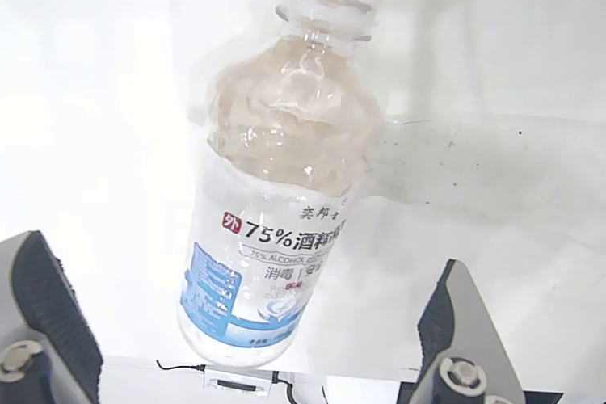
**To pick up the label at (261, 240), how wide is it across?
A: 0.026 m
B: 0.118 m
C: 0.055 m**
C

